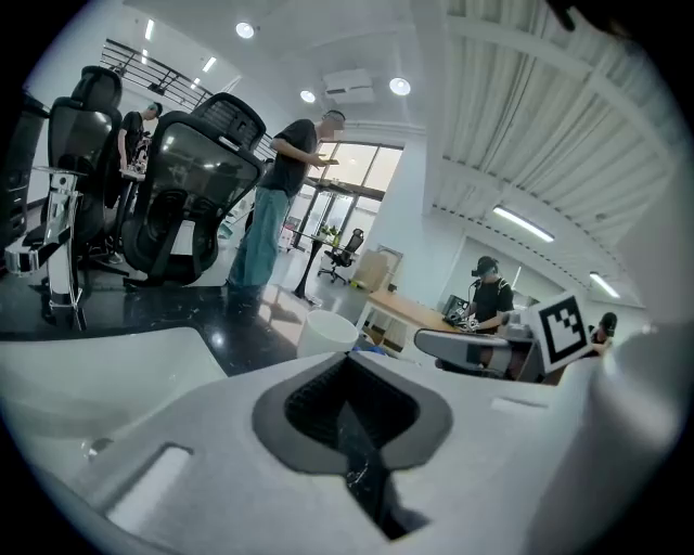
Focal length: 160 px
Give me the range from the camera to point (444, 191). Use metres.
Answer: 2.81 metres
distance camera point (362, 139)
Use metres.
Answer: 4.25 metres
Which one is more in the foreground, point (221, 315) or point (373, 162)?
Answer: Point (221, 315)
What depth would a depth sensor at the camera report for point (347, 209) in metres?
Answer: 4.75 metres
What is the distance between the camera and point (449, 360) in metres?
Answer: 0.14 metres
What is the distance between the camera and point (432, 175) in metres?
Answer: 2.20 metres
